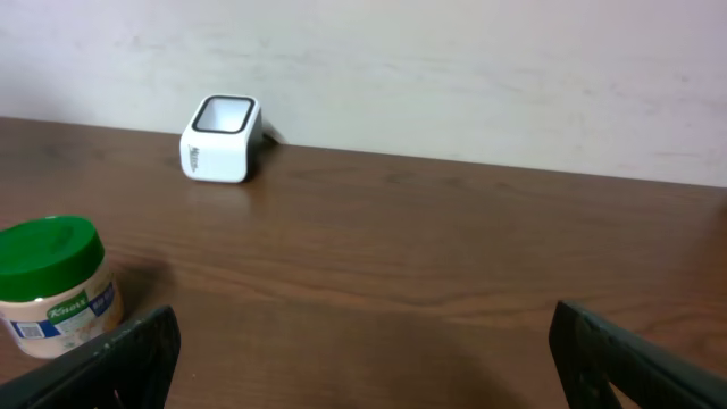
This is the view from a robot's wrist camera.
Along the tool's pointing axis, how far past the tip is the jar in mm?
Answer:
112 millimeters
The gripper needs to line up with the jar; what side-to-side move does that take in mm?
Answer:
192 millimeters to the left
